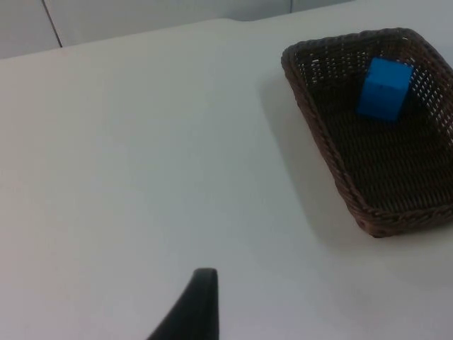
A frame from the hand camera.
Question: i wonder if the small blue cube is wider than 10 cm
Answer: No

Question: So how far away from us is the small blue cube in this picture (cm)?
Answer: 50.8

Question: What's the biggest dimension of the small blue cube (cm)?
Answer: 6.9

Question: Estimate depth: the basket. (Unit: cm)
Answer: 49.7

